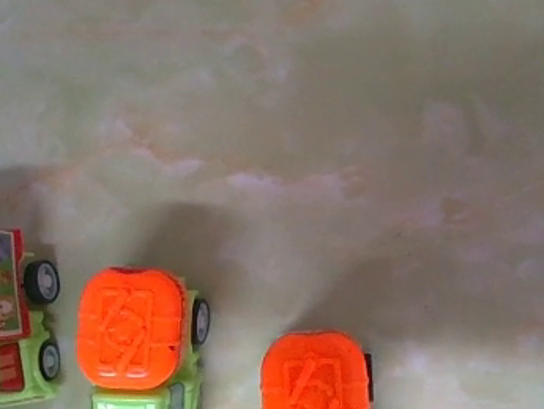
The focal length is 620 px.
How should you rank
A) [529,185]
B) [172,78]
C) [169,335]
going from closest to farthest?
[169,335] < [529,185] < [172,78]

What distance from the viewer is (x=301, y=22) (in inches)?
7.43

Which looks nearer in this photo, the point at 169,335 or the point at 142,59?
the point at 169,335

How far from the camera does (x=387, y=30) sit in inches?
7.26

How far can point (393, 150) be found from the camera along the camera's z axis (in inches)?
7.05

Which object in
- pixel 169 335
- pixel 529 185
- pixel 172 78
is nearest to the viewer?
pixel 169 335

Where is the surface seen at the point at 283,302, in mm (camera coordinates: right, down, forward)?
(3, 28, 178)

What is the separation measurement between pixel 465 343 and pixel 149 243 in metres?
0.097

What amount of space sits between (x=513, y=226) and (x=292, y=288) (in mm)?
66

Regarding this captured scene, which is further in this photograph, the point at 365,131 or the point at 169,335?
the point at 365,131

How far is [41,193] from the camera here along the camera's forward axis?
195 millimetres

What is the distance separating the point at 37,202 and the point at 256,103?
0.243ft

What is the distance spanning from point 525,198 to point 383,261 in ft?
0.146

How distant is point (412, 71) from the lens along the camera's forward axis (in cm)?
18.1

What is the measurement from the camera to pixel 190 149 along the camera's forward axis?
7.44 inches

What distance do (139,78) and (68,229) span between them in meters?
0.051

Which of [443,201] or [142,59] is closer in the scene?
[443,201]

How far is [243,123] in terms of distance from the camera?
18.7 cm

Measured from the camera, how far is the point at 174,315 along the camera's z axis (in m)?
0.150

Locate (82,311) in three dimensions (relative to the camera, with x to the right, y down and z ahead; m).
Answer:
(-0.045, 0.026, 0.151)

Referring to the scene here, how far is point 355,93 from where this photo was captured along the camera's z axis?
18.3 centimetres

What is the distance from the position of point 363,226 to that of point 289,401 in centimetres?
5.9

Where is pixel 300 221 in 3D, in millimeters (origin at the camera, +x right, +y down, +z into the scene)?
(9, 5, 181)
